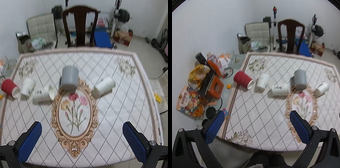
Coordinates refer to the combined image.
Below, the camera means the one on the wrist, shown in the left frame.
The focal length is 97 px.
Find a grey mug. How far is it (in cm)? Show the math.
Pixel: (69, 79)
Endpoints: (68, 90), (71, 65)
Span in the image = √((71 - 68)² + (90 - 65)²) = 25 px
Actual span ≈ 12.1 cm
Depth = focal length × actual span / span in the image = 97 × 12.1 / 25 = 46.9 cm
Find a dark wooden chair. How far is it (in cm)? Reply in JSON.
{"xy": [79, 24], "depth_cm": 94.9}
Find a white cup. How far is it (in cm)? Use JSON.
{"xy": [28, 87], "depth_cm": 44.3}
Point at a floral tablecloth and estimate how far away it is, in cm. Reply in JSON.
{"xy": [114, 113], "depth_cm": 44.0}
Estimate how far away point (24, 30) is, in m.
0.918
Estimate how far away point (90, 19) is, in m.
1.680
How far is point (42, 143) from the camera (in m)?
0.373
